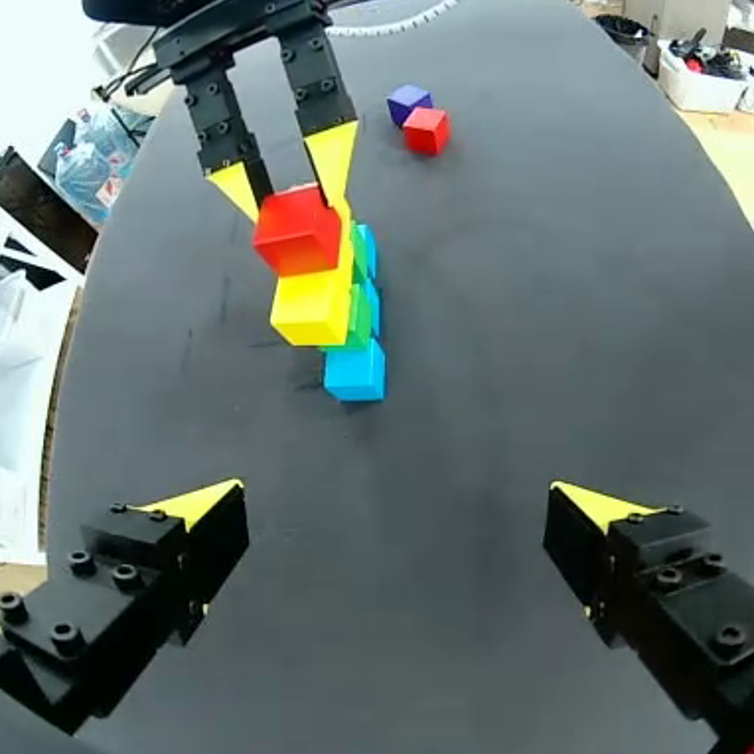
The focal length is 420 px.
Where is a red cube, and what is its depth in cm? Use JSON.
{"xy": [299, 227], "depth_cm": 17.2}
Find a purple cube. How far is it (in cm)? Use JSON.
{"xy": [407, 95], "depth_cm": 34.6}
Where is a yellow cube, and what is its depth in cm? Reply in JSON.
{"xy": [310, 302], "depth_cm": 19.7}
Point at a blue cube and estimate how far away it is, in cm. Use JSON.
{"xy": [356, 372], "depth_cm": 24.0}
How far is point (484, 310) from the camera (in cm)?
27.4
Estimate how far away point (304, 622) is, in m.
0.210
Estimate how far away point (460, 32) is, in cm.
44.7
